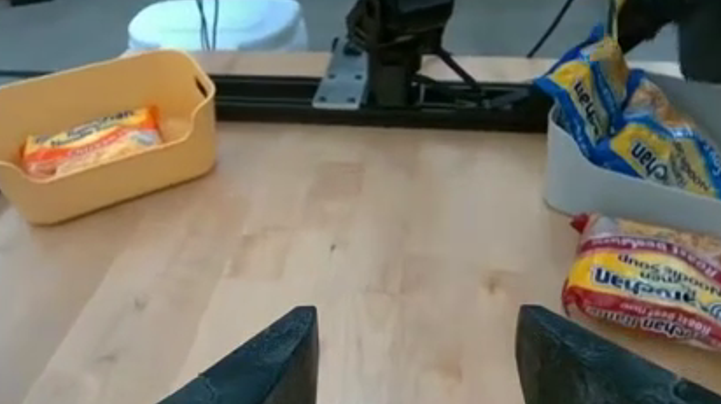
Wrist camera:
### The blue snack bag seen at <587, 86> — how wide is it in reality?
2.6in.

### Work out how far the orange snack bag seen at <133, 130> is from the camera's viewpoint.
21.5in.

